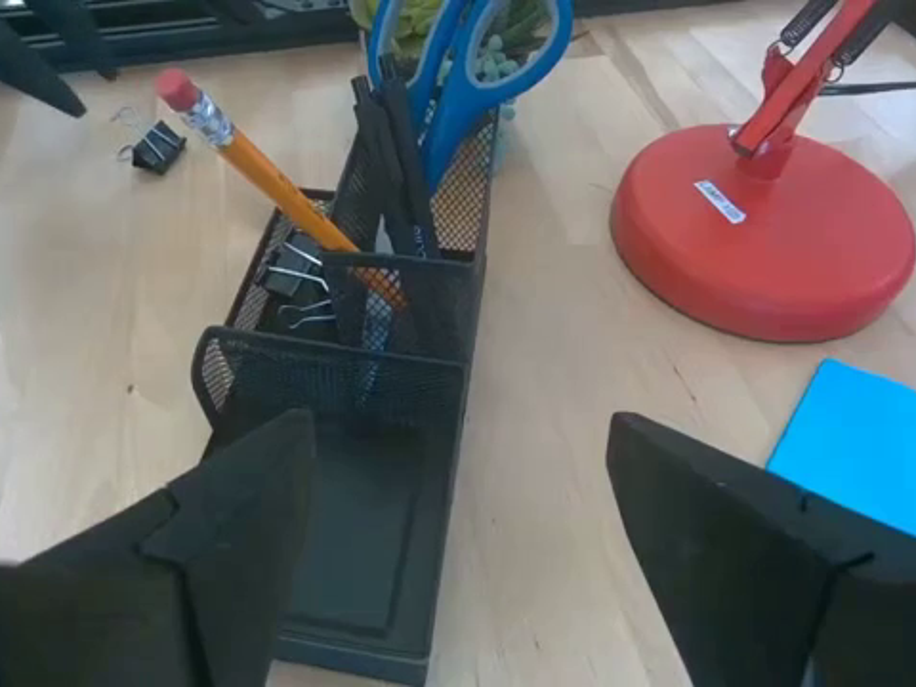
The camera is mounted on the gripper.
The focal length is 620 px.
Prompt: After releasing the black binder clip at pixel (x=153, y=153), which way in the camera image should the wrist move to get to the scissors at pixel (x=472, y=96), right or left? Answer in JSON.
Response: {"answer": "right"}

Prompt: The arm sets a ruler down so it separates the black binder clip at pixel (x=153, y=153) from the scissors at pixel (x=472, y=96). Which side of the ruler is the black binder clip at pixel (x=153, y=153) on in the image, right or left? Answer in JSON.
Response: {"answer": "left"}

